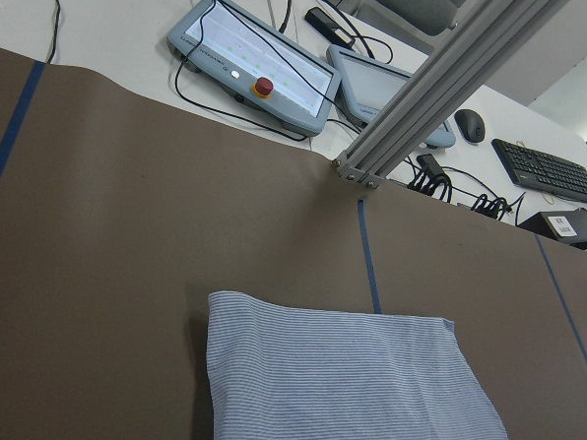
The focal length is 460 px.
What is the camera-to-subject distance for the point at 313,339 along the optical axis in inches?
17.88

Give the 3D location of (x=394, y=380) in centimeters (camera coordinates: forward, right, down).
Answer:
(47.6, 10.5, 16.7)

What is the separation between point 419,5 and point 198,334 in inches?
87.83

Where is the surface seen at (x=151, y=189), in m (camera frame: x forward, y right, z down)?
(0.457, -0.142, -0.030)

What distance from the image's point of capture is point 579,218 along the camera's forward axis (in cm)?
105.9

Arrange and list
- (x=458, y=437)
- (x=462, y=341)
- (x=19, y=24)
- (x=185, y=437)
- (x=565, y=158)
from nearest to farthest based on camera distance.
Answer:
(x=185, y=437) < (x=458, y=437) < (x=462, y=341) < (x=19, y=24) < (x=565, y=158)

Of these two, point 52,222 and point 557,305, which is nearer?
point 52,222

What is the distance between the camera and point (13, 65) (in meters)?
0.456

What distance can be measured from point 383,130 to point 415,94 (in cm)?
5.9

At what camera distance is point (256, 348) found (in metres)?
0.417

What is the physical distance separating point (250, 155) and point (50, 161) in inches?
8.70

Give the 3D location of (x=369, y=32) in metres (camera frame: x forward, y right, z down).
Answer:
(1.183, 0.196, -0.480)

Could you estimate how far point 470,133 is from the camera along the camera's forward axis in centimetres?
113.5

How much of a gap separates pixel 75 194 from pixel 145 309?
125 millimetres

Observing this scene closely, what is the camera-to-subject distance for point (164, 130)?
509 mm

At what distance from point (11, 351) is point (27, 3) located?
1.827 feet

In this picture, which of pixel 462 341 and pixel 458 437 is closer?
pixel 458 437

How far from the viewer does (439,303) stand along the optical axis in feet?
1.913

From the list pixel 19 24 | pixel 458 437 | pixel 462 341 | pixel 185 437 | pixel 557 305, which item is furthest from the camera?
pixel 557 305

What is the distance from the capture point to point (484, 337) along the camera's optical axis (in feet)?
1.935

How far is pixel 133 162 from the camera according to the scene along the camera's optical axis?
1.518 ft

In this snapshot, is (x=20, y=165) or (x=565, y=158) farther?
(x=565, y=158)

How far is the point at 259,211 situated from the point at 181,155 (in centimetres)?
10.5
